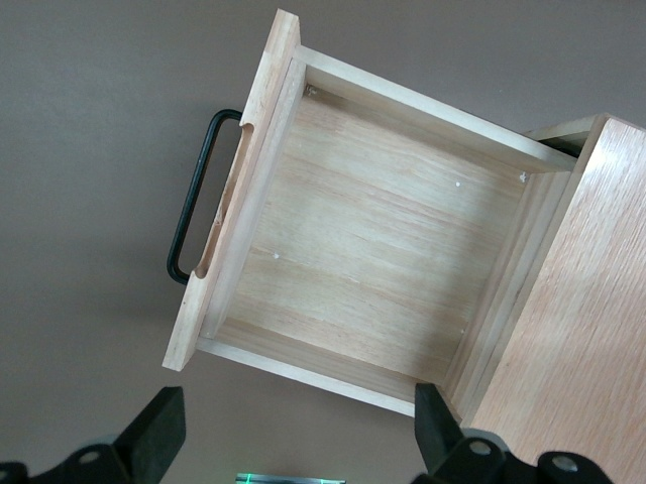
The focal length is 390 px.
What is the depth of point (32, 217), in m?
0.606
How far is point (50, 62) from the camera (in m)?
0.572
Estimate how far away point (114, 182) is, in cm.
60.4
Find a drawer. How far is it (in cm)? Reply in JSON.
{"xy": [387, 222], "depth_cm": 43.1}
